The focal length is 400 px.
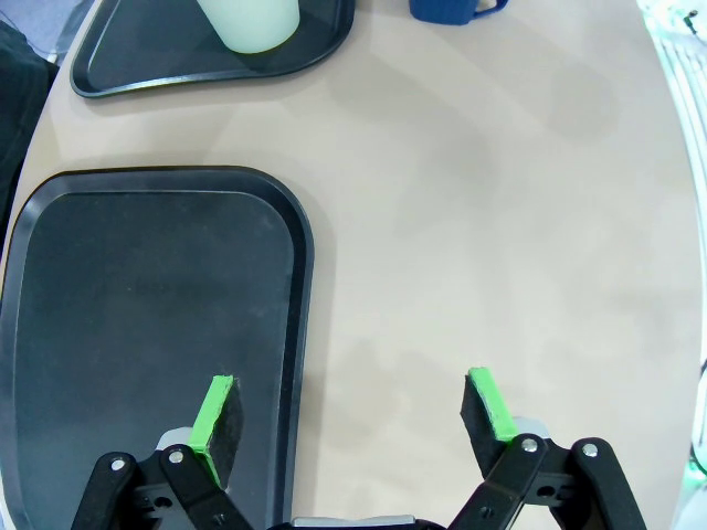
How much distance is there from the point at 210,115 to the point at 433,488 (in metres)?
0.30

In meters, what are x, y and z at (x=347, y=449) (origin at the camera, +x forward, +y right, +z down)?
(0.228, -0.003, 0.108)

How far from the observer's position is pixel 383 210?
25.1 centimetres

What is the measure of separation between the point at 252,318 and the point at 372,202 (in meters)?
0.10

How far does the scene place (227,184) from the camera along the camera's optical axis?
254 millimetres

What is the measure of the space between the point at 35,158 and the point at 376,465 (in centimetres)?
38.4

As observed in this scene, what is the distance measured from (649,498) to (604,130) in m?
0.29

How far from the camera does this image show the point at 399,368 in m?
0.23

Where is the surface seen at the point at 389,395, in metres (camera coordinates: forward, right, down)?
(0.232, 0.022, 0.074)

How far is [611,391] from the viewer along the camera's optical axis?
0.23m

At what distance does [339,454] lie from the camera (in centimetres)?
22.8

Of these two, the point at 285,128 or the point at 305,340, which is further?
the point at 285,128

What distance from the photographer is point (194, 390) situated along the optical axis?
23.5cm

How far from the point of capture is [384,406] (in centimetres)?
23.1

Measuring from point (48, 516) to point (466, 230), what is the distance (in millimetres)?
406

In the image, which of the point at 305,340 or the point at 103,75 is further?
the point at 103,75

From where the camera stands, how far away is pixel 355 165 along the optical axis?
0.26 m

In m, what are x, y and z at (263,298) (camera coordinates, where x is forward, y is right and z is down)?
(0.243, -0.055, 0.017)

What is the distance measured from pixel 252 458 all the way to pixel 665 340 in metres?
0.30

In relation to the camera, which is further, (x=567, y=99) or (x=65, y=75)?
(x=65, y=75)

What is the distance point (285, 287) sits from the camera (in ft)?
0.80

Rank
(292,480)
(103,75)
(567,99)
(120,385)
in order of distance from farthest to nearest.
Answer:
(103,75) > (567,99) > (120,385) > (292,480)

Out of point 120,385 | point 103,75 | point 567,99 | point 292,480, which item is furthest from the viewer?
point 103,75
